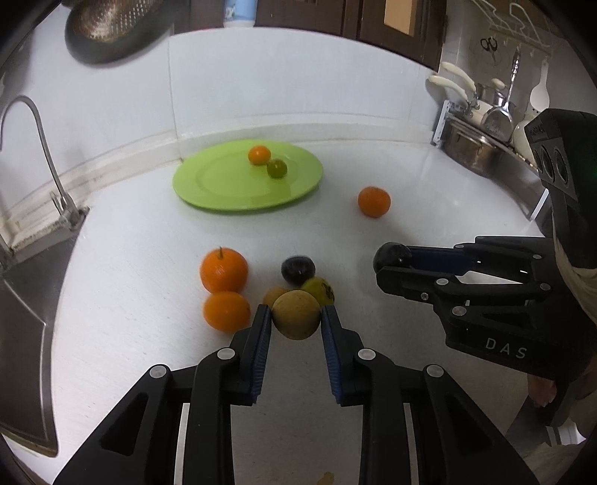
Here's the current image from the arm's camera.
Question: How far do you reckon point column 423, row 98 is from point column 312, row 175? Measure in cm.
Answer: The distance is about 50.1 centimetres.

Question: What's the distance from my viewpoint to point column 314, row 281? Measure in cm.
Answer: About 16.8 centimetres from the camera.

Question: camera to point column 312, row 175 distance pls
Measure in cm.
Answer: Roughly 30.2 centimetres.

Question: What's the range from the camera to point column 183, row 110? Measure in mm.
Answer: It's about 310 millimetres away.

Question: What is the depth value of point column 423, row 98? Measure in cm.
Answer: It's roughly 46.5 centimetres from the lens.

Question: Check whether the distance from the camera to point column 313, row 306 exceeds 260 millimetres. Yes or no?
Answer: No

